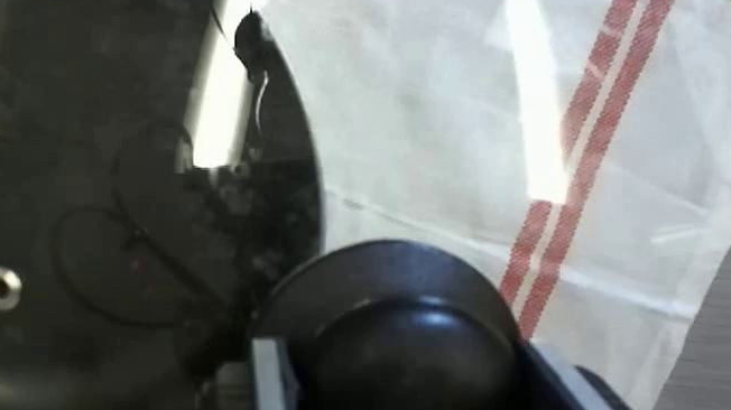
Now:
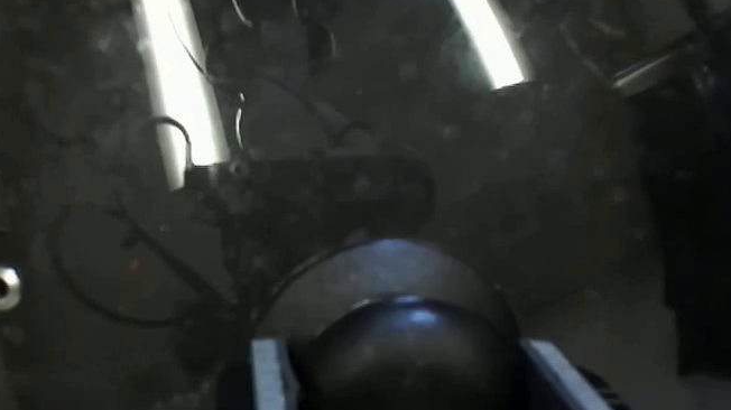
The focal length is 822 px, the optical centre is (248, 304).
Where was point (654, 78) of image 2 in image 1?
hidden
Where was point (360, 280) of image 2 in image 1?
moved
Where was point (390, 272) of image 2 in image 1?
moved
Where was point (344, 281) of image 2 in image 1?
moved
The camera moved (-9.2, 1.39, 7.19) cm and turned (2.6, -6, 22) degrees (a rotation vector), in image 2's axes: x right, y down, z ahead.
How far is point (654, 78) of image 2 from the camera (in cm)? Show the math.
Same point in image 1: hidden, so can't triangulate
Depth by eye: about 19.8 cm
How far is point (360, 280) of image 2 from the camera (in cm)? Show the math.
Same point in image 1: it moved, so can't triangulate
Depth by eye: about 17.0 cm
